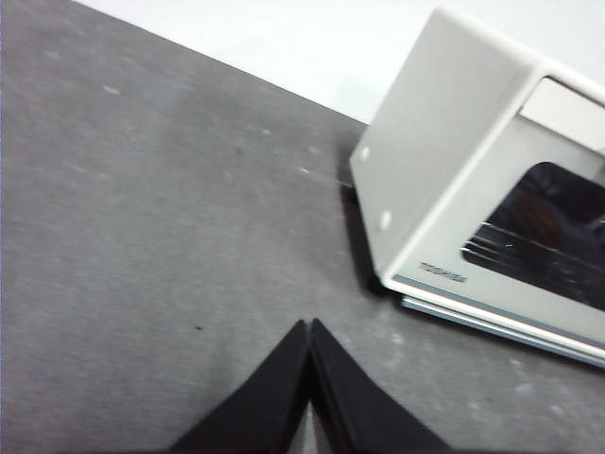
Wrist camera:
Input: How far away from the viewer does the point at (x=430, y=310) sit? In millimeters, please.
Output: 344 millimeters
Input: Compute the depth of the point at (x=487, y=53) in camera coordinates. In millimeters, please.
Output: 281 millimeters
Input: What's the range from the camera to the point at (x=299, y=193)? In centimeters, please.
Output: 44.5 centimeters
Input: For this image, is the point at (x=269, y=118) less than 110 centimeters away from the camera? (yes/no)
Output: Yes
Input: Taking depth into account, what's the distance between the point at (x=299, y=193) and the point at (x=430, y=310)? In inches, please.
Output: 7.1 inches
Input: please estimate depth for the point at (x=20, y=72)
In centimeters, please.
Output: 39.9 centimeters
